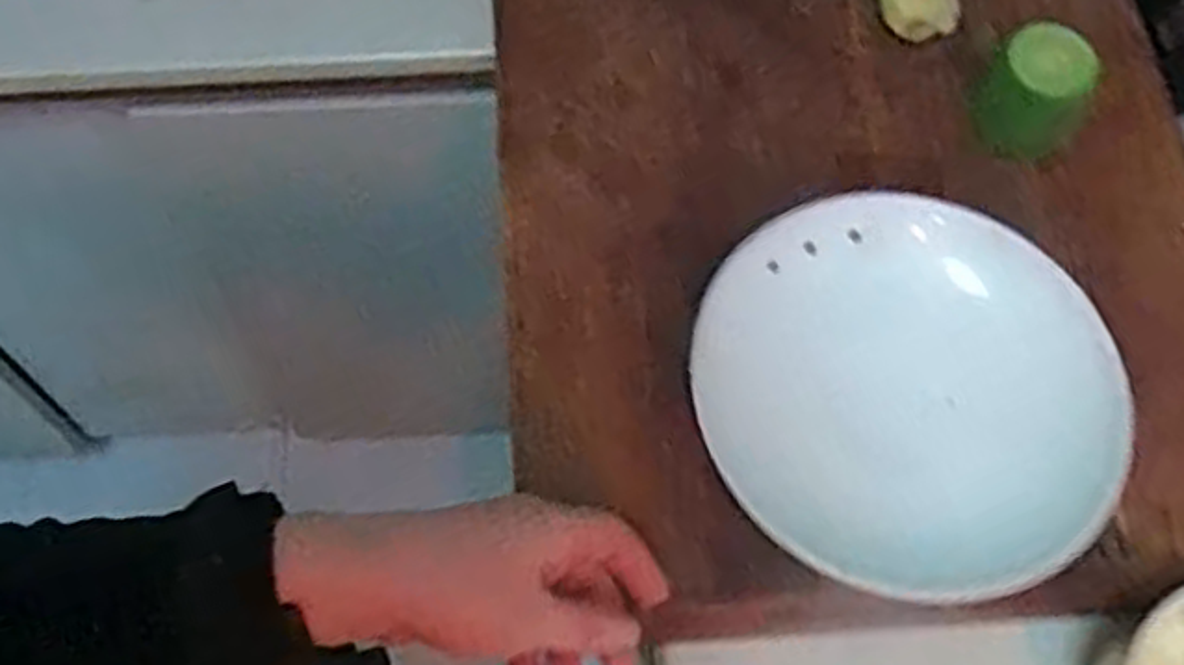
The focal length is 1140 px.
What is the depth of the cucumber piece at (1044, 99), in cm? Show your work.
Edges: (1070, 27), (997, 153)
Real size ≈ 7.9 cm
Apparent size = sqrt((1070 - 997)^2 + (153 - 27)^2) = 146 px
Depth = focal length * real size / apparent size = 1140 * 7.9 / 146 = 61.7 cm
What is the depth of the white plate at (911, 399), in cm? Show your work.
Edges: (692, 396), (1134, 399)
Real size ≈ 20.7 cm
Apparent size = sqrt((1134 - 692)^2 + (399 - 396)^2) = 442 px
Depth = focal length * real size / apparent size = 1140 * 20.7 / 442 = 53.4 cm
